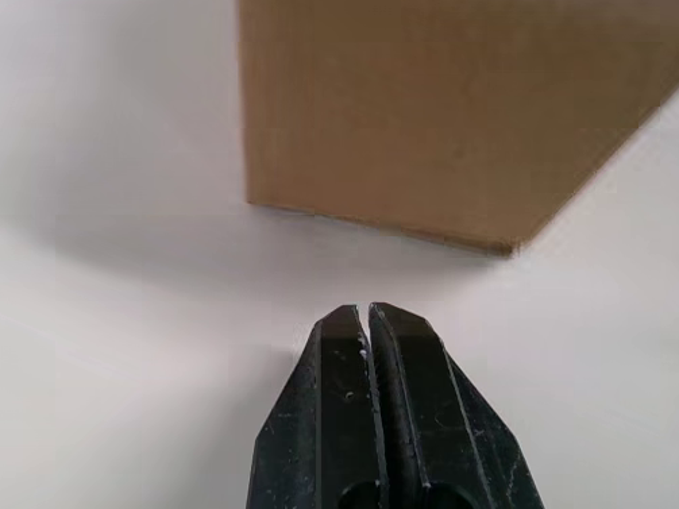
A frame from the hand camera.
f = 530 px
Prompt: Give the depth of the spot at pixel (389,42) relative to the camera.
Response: About 0.075 m

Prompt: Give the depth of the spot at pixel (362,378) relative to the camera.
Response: About 0.070 m

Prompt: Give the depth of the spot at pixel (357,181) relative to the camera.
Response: About 0.110 m

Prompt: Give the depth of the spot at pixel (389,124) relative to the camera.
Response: About 0.090 m

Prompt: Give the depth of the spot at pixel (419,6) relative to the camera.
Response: About 0.071 m

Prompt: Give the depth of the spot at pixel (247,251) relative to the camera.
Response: About 0.117 m

